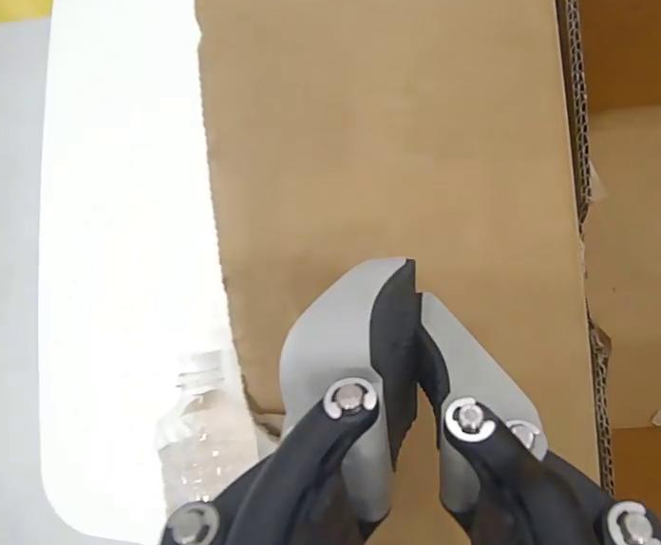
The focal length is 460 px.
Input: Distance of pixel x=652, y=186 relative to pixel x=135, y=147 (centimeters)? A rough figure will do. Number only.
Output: 39
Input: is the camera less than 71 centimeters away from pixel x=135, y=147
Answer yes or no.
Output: Yes
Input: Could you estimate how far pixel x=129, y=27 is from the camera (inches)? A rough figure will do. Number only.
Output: 16
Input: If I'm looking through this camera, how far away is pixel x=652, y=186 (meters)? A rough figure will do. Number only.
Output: 0.28
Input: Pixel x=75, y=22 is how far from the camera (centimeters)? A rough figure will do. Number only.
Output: 41
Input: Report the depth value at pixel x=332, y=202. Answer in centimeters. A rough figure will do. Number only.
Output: 17
